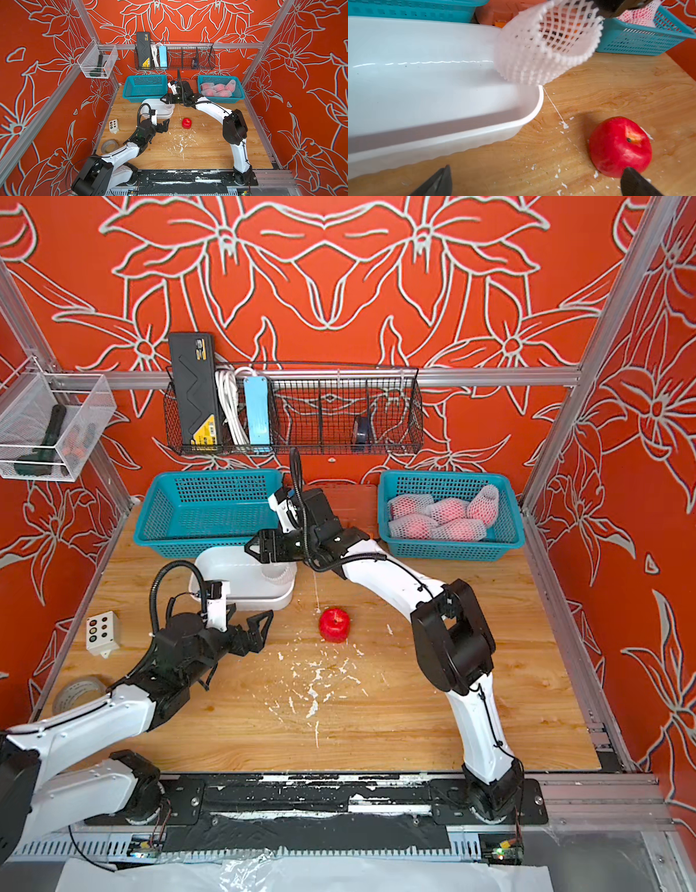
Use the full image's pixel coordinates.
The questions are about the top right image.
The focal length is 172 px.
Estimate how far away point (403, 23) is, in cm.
21.3
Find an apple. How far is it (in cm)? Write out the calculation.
Pixel: (621, 146)
Endpoints: (589, 154), (649, 139)
Size in the image = sqrt((649 - 589)^2 + (154 - 139)^2) = 62 px
Actual size ≈ 8.1 cm
Depth = focal length * actual size / size in the image = 172 * 8.1 / 62 = 22.5 cm
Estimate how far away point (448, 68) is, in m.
0.266
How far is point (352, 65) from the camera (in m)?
0.214
